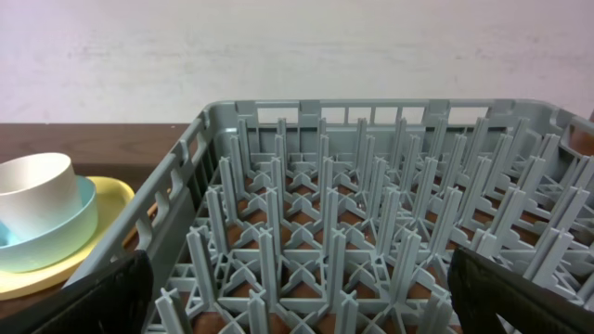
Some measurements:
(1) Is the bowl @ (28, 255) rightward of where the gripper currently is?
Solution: no
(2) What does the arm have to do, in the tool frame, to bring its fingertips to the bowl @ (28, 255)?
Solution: 250 mm left, 121 mm down and 145 mm forward
